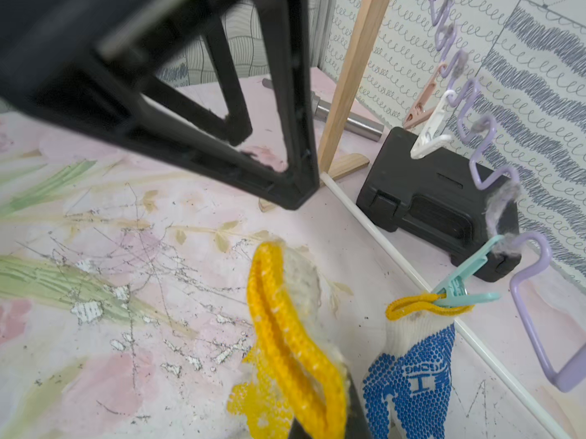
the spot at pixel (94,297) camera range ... 30.9 cm
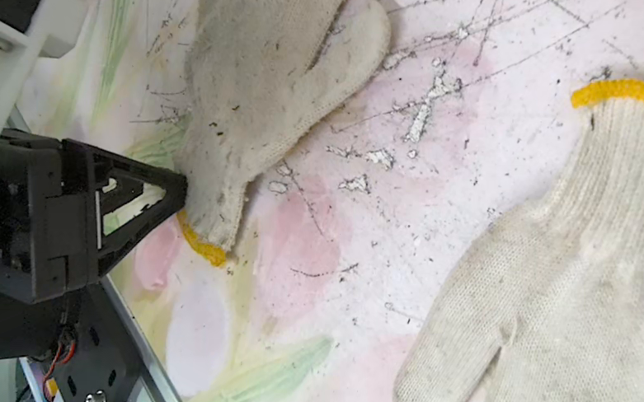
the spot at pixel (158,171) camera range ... 35.0 cm
